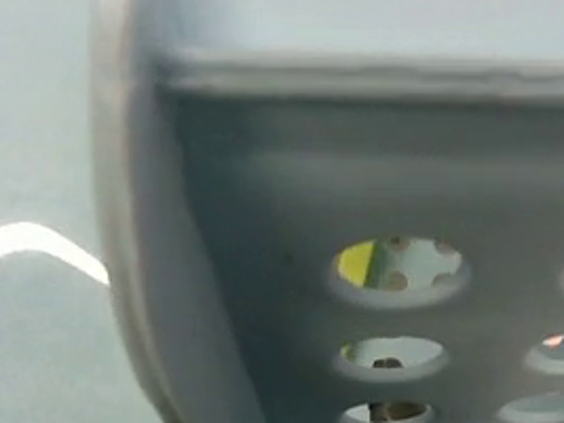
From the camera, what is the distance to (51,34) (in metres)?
0.358

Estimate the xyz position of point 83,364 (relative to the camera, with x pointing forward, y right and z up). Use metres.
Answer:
(0.321, -0.075, -0.059)

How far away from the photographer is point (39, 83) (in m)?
0.353

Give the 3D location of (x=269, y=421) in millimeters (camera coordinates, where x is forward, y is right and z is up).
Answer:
(84, -1, -21)

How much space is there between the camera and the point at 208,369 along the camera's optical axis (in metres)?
0.064

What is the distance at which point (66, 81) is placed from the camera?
35.2 cm

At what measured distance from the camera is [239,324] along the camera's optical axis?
6.6 cm

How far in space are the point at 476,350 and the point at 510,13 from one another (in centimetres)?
3.3

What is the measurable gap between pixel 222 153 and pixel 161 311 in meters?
0.011

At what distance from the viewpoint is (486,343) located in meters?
0.070

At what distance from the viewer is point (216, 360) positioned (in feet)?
0.213

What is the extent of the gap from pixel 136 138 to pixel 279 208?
0.012 m

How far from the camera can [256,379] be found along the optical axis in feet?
0.245

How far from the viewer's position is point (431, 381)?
7.6 cm

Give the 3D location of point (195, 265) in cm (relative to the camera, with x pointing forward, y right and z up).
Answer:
(5.7, -0.6, -0.4)

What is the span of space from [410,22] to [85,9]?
0.332 m

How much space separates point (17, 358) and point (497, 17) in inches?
12.03
